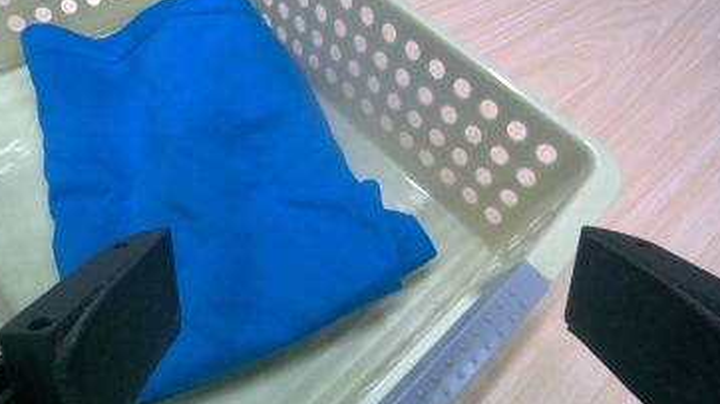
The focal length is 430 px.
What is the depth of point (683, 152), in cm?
28.7
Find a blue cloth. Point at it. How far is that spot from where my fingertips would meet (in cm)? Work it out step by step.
Where the fingertips would meet: pixel (365, 245), depth ≈ 11.4 cm
Blue cloth: pixel (191, 150), depth ≈ 20.3 cm
Ahead = object depth - fingertip depth = 20.3 - 11.4 = 8.9 cm
Right of the fingertips ≈ -7.4 cm
Down from the fingertips ≈ -3.9 cm
Straight-line distance = √(ahead² + right² + down²) = √(8.9² + (-7.4)² + (-3.9)²) = 12.2 cm
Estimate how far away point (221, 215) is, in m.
0.19
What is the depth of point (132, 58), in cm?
24.4
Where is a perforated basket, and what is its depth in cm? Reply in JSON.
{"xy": [482, 162], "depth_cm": 20.1}
